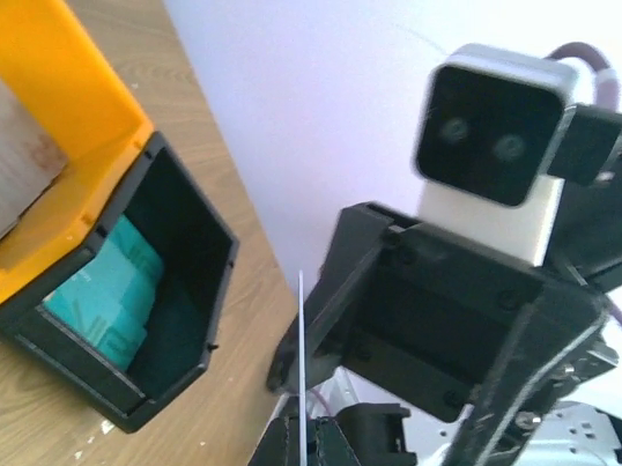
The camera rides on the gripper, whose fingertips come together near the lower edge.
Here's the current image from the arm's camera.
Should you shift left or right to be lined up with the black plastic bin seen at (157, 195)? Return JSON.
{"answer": "left"}
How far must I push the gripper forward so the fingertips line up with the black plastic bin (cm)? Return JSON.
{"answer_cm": 29.4}
